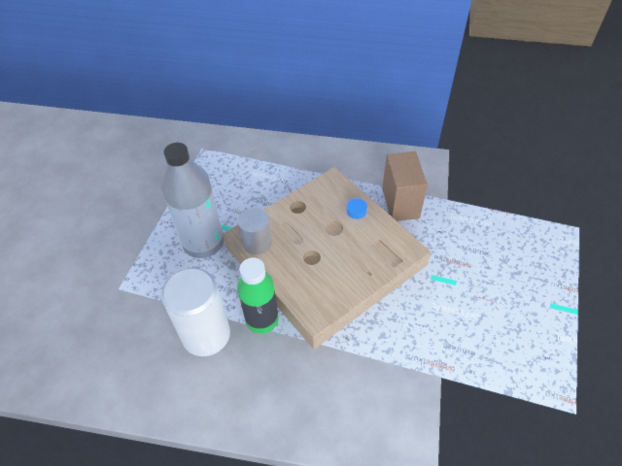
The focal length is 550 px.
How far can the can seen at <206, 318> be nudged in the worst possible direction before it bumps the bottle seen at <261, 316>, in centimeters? 2.2cm
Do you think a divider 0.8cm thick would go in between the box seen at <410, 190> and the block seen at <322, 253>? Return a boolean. true
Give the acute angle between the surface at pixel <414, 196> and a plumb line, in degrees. 0°
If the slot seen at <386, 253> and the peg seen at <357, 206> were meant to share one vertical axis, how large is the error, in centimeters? 8.7cm
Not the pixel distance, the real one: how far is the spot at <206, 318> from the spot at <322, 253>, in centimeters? 20.3cm
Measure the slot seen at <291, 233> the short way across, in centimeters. 1.5cm
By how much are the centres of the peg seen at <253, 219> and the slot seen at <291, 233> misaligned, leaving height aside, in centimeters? 5.2cm
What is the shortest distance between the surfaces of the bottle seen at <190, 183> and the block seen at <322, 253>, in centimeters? 0.7cm
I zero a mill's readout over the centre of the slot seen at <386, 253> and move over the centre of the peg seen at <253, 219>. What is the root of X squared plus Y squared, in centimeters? 18.7cm
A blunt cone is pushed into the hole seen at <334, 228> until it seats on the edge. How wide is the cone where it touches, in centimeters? 2.7cm
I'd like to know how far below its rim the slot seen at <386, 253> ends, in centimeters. 0.5cm
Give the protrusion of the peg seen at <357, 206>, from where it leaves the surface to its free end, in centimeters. 1.2cm
